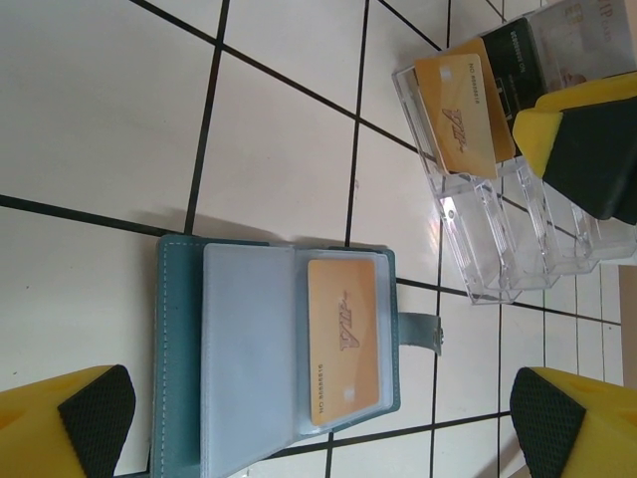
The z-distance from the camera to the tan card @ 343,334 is 0.219 meters.
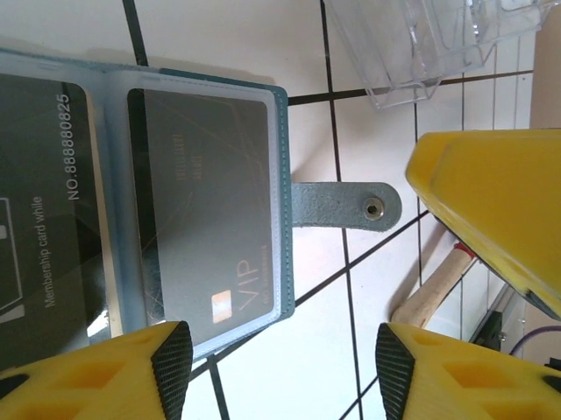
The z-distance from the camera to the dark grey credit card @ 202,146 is 0.116 meters.
